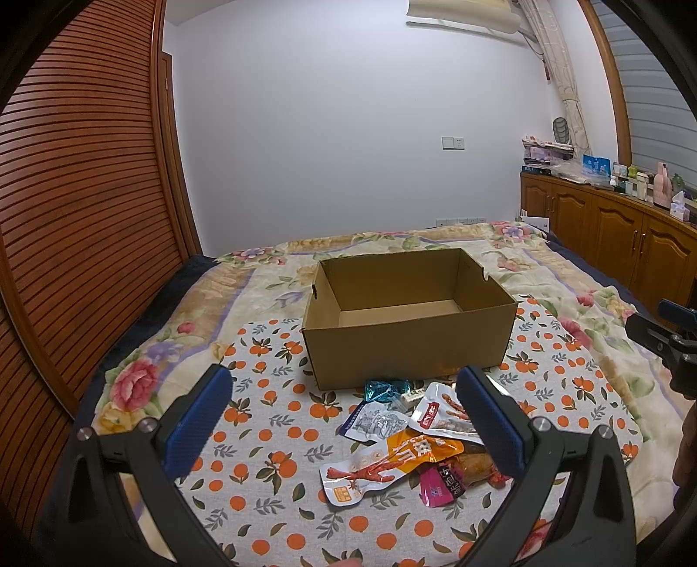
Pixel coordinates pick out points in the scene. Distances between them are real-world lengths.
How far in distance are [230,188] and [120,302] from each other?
1.429 metres

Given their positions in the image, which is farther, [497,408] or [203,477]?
[203,477]

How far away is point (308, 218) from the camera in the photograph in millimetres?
1856

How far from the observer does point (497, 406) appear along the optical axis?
76 mm

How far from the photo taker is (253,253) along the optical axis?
106.9 centimetres

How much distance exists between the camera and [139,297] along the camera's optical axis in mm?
626

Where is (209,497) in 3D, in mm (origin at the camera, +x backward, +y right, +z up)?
(-230, -174, -264)

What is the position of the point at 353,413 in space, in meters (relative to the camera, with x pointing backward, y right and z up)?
(-0.345, 0.011, -0.172)

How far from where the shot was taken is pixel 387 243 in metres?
1.038

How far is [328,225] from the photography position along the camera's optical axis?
188.4 cm

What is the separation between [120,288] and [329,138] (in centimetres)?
155.5

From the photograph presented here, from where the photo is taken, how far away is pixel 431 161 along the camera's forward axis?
1673 mm

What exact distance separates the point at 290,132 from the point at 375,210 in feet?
2.686

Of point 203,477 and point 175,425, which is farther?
point 203,477

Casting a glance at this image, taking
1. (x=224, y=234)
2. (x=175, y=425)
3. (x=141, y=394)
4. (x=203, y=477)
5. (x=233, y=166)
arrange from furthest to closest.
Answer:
(x=224, y=234) → (x=233, y=166) → (x=141, y=394) → (x=203, y=477) → (x=175, y=425)

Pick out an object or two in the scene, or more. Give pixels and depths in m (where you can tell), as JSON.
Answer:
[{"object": "flat grey-and-white pouch", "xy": [374, 422], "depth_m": 0.319}, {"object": "cardboard box", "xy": [409, 349], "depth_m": 0.358}, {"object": "crinkled teal wrapper", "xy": [386, 389], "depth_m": 0.371}, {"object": "slatted wooden wardrobe", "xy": [87, 217]}]

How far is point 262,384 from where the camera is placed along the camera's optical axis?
423 millimetres

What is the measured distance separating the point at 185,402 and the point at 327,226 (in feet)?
6.164
